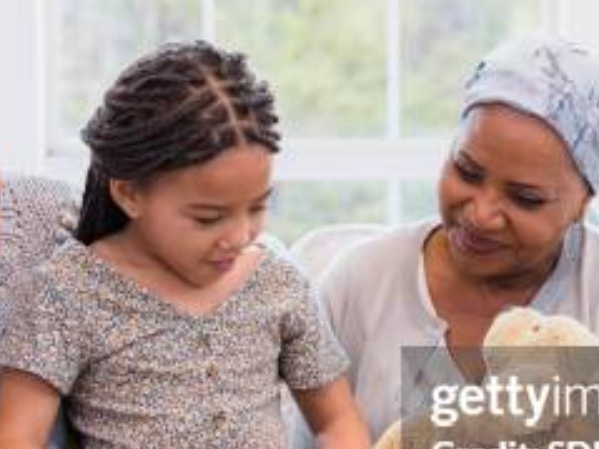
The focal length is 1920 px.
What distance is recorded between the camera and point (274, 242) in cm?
243

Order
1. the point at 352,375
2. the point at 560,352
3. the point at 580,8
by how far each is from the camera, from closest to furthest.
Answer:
the point at 560,352
the point at 352,375
the point at 580,8

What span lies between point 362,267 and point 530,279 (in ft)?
0.68

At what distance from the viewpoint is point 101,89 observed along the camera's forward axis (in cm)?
376

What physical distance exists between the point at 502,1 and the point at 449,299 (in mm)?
1531

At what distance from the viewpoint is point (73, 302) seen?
7.05 feet

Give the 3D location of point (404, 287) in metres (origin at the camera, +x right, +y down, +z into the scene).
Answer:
(0.13, 0.08, 2.36)

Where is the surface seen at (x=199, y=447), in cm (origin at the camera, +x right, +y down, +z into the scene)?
(-11, 25, 215)

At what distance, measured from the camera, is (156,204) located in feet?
7.02

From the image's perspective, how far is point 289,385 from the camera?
2260 mm

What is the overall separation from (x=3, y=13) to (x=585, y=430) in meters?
1.87

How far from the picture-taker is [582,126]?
225 centimetres

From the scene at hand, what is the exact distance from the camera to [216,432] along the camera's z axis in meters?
2.16

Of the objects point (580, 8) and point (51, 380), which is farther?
point (580, 8)

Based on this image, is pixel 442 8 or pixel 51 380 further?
pixel 442 8

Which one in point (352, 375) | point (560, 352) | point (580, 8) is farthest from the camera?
point (580, 8)

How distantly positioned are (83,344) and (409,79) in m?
1.75

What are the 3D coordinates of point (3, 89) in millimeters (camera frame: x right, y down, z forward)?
(-557, -255, 3615)

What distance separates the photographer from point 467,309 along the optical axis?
91.9 inches

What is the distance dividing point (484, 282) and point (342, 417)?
0.82ft

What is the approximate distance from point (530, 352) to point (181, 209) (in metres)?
0.42

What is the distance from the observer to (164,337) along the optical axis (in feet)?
7.07
